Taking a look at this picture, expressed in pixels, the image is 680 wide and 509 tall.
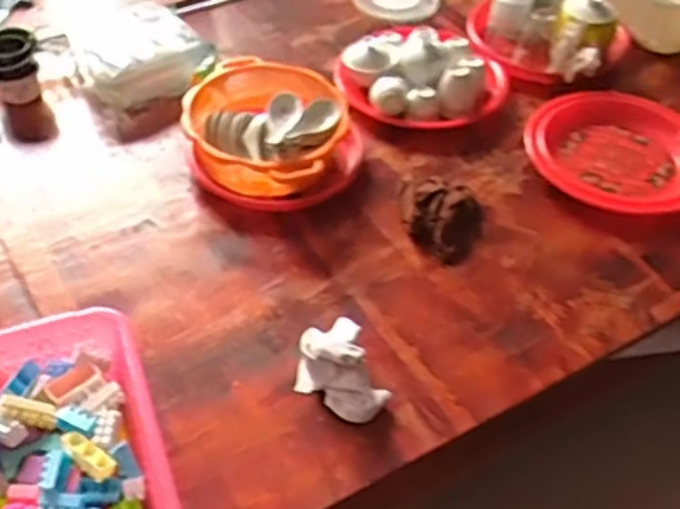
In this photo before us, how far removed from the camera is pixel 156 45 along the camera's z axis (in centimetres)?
117.0

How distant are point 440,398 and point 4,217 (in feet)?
1.992

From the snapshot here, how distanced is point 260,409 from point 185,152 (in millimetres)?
423

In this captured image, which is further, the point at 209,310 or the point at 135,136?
the point at 135,136

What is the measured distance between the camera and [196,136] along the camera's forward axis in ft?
3.350

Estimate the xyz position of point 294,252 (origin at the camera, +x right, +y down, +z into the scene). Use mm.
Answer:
(-58, -2, 1001)

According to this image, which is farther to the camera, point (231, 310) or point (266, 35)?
point (266, 35)

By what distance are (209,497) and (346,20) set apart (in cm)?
88.7

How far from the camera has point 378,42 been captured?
119.0 cm

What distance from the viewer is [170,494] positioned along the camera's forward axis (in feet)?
2.376

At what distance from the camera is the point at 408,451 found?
82.9 cm

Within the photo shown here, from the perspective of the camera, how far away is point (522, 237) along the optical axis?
3.429 ft

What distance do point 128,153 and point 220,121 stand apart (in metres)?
0.137

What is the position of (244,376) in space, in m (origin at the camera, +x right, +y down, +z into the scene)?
(-0.107, 0.135, 0.883)

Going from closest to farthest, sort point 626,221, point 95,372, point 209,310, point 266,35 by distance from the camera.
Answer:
point 95,372 → point 209,310 → point 626,221 → point 266,35

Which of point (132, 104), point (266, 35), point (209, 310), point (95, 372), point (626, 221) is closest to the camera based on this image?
point (95, 372)

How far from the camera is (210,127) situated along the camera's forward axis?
1104mm

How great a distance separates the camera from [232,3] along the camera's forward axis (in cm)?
135.0

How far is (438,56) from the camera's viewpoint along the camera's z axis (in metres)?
1.186

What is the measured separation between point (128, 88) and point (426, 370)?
60.0 centimetres

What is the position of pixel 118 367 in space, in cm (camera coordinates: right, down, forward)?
(-23.4, 12.0, 83.9)

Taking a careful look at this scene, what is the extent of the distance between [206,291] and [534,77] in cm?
63.5
